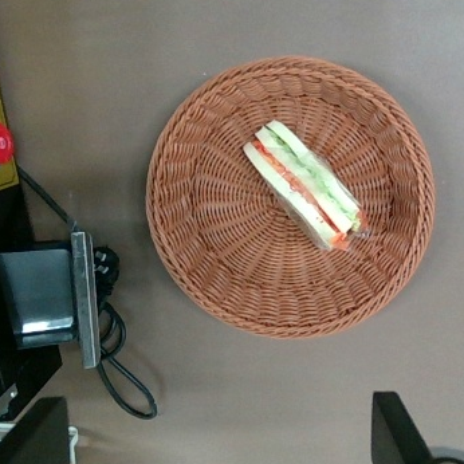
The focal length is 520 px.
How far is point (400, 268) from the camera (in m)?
0.545
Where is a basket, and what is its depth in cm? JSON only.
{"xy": [231, 248], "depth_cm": 58.7}
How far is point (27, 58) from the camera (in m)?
0.556
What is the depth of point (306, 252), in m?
0.586
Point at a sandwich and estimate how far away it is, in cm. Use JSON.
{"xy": [302, 181], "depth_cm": 48.4}
